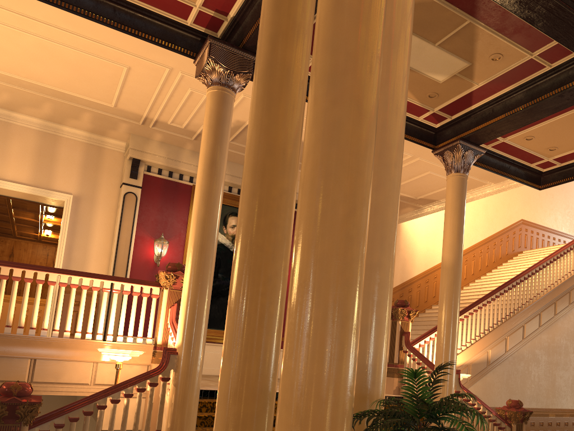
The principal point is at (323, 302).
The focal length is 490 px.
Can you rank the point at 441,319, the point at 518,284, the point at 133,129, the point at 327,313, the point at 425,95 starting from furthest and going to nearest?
1. the point at 518,284
2. the point at 133,129
3. the point at 441,319
4. the point at 425,95
5. the point at 327,313

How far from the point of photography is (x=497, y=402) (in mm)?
10513

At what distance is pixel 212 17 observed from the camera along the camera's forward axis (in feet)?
20.0

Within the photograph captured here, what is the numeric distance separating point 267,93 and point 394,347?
6672 mm

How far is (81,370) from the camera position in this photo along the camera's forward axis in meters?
6.41

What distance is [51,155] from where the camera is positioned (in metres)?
9.73

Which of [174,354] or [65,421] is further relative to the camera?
[65,421]

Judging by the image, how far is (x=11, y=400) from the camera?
4.81 meters

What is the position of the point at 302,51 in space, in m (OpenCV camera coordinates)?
(-0.17, -1.59, 3.08)

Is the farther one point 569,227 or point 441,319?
point 569,227

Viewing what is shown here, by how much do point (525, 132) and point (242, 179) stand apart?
6.99m

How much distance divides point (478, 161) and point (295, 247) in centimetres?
792

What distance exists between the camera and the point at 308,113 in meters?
2.34

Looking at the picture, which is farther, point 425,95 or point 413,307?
point 413,307

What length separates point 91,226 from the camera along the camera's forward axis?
10.0 m

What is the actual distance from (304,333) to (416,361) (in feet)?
22.6

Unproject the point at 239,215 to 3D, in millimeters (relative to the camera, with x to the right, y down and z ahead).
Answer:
(-538, -532, 2998)

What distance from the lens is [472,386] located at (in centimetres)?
1015

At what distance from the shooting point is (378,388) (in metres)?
3.25

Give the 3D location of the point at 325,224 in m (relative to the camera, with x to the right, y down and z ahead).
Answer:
(0.00, -0.35, 2.17)

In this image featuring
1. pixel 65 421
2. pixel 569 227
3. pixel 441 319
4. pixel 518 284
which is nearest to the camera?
pixel 441 319

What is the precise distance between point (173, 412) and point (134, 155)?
21.0 ft

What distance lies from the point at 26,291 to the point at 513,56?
22.7 feet
